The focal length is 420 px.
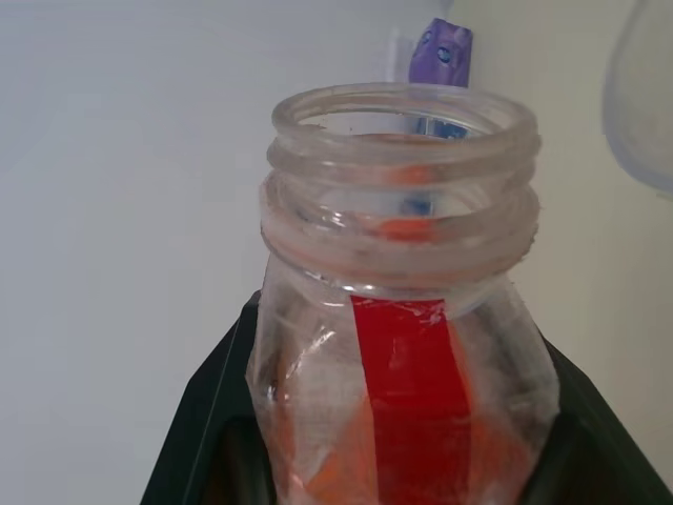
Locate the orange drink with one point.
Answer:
(334,477)

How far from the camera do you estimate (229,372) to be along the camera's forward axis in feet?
0.224

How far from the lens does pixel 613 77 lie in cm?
30.7

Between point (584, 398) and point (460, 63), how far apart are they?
584mm

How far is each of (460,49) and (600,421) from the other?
1.991 ft

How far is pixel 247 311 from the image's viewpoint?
0.259 feet

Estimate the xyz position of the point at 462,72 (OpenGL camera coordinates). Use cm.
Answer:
(17.0, 24.8, -56.5)

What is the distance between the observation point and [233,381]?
2.65 inches

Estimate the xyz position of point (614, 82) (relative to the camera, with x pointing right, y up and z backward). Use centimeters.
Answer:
(20.4, 12.7, -30.4)

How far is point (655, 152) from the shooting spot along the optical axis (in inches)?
10.23

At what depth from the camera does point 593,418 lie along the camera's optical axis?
70 mm

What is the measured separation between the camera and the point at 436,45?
56.8 cm

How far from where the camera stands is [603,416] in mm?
73
